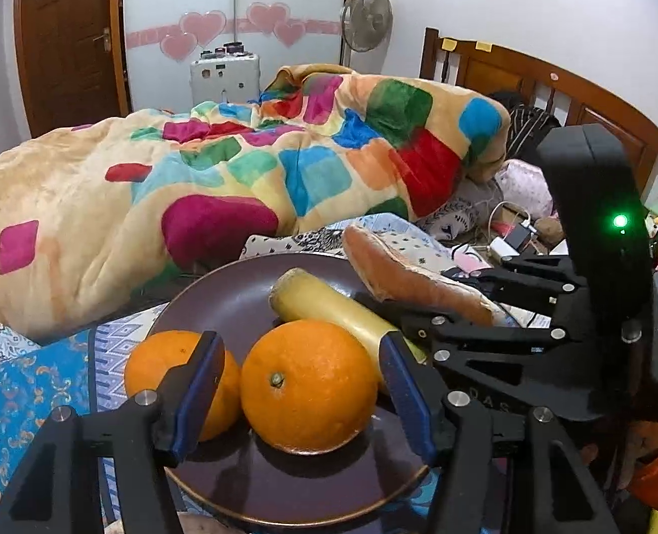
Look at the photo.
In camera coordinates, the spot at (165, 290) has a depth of 0.356 m.
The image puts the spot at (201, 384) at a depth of 0.087 m.
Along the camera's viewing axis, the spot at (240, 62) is 1.260 m out.
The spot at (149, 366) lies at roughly 0.120 m from the camera.
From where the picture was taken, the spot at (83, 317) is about 0.296 m away.
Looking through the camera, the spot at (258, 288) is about 0.226 m away.
